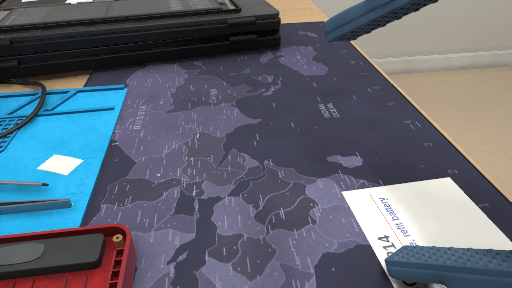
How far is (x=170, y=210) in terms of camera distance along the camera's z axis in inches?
9.24

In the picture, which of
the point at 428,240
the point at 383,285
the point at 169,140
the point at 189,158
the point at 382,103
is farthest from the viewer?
the point at 382,103

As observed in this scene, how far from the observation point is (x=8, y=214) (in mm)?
231

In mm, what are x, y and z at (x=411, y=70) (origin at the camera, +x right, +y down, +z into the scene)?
(908, -429, 2224)

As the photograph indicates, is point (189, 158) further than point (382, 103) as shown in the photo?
No

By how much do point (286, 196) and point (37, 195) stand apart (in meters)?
0.16

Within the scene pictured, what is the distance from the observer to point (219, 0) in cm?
49.1

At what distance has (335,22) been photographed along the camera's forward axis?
0.589ft

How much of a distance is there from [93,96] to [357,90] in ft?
0.83

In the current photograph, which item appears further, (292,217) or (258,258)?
(292,217)

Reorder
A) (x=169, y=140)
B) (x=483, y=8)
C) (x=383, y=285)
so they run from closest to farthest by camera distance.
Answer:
(x=383, y=285)
(x=169, y=140)
(x=483, y=8)

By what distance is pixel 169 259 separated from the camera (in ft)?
0.67

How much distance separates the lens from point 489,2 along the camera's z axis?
206.9 cm

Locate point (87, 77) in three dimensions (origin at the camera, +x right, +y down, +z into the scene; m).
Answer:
(-0.181, -0.072, 0.410)

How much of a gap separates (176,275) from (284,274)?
55 millimetres

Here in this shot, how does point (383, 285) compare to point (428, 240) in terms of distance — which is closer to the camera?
point (383, 285)

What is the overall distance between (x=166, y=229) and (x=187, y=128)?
0.369ft

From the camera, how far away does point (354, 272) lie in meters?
0.20

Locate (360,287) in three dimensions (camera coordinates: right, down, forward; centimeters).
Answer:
(5.1, 7.1, 18.7)

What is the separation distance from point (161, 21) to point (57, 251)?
0.976 feet

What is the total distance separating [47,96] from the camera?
36.4 cm

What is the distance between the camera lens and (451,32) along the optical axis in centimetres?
213.8

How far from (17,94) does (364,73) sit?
345 mm
